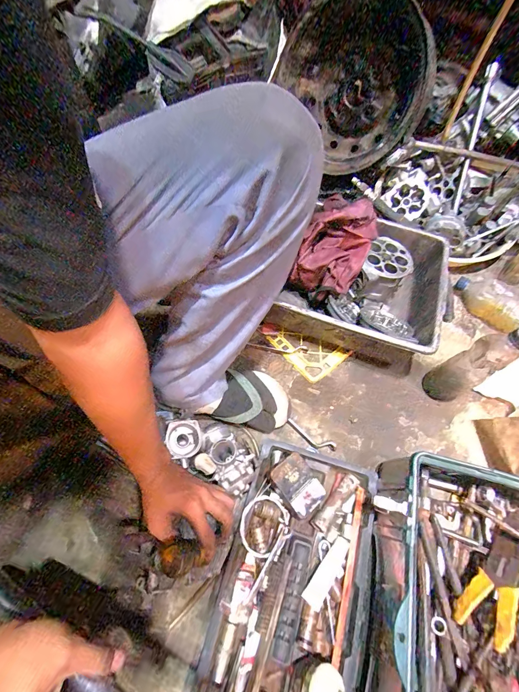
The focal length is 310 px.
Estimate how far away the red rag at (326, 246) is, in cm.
63.8
